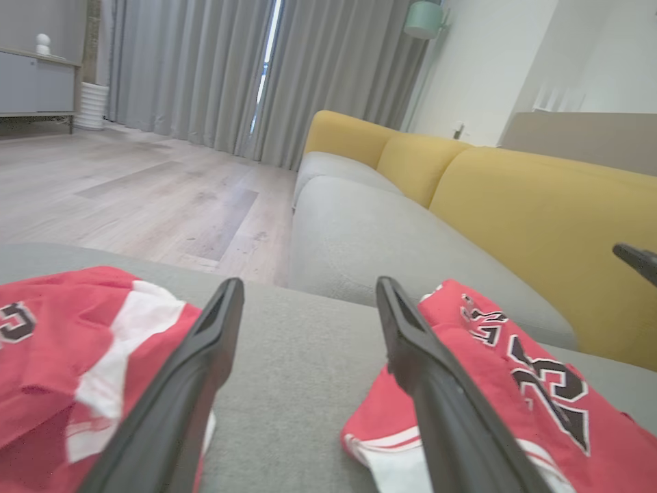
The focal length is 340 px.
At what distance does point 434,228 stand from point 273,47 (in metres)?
2.96

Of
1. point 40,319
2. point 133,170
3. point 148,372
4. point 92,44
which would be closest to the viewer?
point 40,319

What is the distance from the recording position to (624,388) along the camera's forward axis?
1.379 ft

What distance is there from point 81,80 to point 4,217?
5.879 feet

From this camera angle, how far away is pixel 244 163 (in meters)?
3.15

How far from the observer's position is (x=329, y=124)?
8.923ft

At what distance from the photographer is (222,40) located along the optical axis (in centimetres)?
314.8

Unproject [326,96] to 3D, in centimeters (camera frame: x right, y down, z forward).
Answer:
(-2.0, -150.1, 340.1)

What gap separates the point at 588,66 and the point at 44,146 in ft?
9.82

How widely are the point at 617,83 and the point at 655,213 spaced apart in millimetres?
1226

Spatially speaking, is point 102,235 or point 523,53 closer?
point 102,235

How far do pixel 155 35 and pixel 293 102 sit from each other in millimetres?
1417

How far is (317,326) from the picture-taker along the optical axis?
340mm

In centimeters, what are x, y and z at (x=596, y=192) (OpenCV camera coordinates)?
(64.0, -12.8, 82.4)

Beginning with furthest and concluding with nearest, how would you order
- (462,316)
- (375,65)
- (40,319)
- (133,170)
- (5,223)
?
(375,65)
(133,170)
(5,223)
(462,316)
(40,319)

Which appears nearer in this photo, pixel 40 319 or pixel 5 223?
pixel 40 319

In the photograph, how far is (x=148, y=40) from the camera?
10.106ft

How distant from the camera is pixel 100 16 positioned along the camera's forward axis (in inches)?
106.47

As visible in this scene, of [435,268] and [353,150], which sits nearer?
[435,268]

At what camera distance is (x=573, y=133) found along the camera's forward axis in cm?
134.4

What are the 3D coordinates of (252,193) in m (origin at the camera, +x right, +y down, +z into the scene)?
(-0.516, -0.358, 2.251)

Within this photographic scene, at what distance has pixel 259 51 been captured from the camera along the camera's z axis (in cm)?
321.8

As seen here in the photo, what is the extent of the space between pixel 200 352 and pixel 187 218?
1565mm
